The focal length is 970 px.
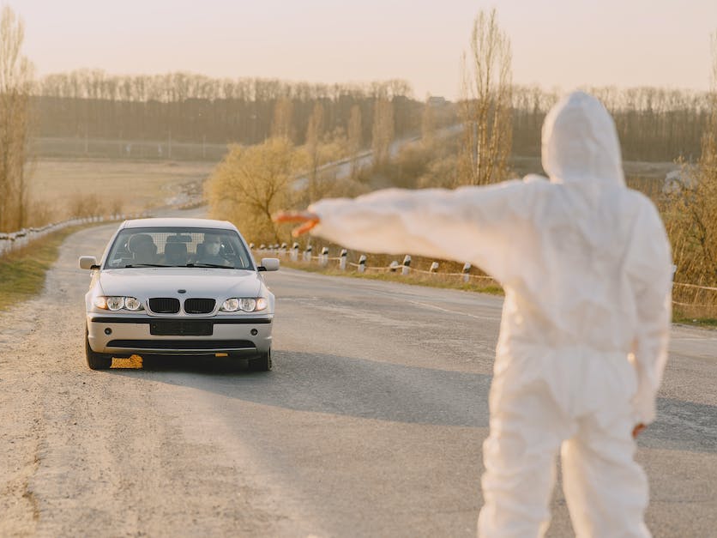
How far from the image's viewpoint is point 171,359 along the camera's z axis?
11478 millimetres

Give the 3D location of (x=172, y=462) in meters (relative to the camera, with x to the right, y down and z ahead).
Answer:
(-1.22, 1.27, 6.39)

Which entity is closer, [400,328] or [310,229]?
[310,229]

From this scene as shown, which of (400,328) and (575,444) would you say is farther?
(400,328)

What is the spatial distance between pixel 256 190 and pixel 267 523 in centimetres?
6518

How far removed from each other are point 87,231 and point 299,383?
214ft

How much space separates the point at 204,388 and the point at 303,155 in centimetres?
6394

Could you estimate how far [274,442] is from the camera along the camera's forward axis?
23.2 feet

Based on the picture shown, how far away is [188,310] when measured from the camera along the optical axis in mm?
10064

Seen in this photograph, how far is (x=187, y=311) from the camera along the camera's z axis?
10.1 m

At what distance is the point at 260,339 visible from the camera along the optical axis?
10.1 m

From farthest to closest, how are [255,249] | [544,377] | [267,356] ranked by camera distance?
1. [255,249]
2. [267,356]
3. [544,377]

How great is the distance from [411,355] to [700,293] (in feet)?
40.7

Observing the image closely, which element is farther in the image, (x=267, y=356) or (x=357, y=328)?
(x=357, y=328)

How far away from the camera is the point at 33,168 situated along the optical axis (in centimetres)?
4673

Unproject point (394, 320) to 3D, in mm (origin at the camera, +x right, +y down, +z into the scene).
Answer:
(620, 875, 16576)

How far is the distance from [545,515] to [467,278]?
2627 cm

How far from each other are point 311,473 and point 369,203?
2949mm

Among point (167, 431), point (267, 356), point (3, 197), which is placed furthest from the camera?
point (3, 197)

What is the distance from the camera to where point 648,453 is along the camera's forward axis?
6.90 metres

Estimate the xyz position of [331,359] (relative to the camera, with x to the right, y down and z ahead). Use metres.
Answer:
(-0.32, 1.07, 11.50)

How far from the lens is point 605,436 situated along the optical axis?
3479 millimetres

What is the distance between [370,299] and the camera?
21180 millimetres
